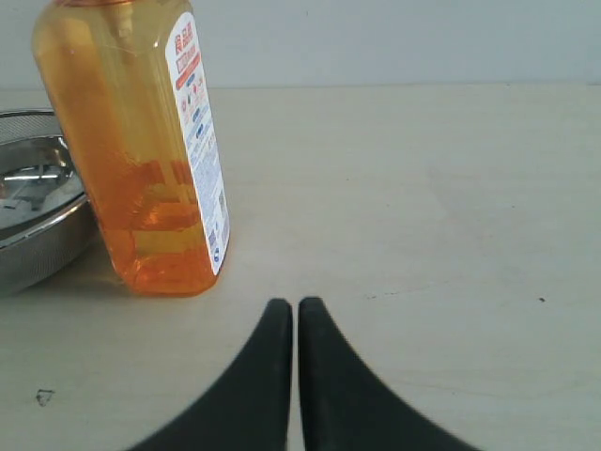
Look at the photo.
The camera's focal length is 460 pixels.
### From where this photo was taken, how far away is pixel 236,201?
0.444 metres

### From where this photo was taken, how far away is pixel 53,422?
0.276 metres

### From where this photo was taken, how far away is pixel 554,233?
0.388 metres

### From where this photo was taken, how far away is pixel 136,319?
0.335 metres

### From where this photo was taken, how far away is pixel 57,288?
0.362 metres

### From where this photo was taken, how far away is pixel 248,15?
0.593 metres

